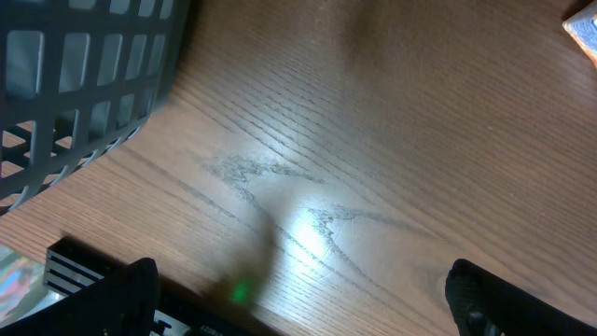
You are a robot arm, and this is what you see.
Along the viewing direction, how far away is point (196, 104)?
25.6cm or so.
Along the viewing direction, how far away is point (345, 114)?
23.8cm or so.
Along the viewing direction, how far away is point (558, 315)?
6.1cm or so.
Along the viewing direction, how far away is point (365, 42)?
21.8cm or so.
